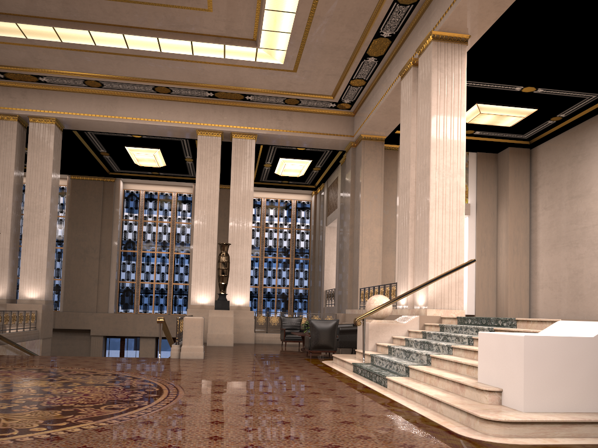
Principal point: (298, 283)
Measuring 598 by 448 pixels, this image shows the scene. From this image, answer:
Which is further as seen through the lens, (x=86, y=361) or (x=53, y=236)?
(x=53, y=236)

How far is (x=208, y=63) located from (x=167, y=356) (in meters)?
12.5

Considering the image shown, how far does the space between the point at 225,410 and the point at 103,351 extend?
17.8 meters

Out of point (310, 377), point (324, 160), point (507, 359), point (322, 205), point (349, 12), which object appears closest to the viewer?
point (507, 359)

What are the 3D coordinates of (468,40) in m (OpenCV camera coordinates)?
(3.30, -4.73, 10.02)

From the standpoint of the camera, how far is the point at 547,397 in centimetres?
449

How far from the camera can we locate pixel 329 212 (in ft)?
67.0

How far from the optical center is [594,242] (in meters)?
13.3

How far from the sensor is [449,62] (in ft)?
32.1

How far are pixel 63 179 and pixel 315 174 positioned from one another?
10726 mm

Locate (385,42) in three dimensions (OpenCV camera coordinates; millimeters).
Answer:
(1996, -5546, 11841)

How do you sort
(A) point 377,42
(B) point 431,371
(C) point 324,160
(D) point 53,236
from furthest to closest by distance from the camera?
(C) point 324,160 → (D) point 53,236 → (A) point 377,42 → (B) point 431,371

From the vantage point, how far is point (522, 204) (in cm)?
1612

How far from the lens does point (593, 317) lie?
43.6ft

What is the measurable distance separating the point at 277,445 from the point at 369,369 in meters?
4.05

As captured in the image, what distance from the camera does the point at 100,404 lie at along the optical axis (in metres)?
5.05

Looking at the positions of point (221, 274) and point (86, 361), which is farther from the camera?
point (221, 274)

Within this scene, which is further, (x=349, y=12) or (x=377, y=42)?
(x=377, y=42)

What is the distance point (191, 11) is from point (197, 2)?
1.25 ft

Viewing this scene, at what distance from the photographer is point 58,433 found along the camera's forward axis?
152 inches

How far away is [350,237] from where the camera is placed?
52.4ft

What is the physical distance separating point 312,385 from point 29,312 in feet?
35.1

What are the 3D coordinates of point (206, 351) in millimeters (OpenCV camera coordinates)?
(-2122, 1571, 11794)
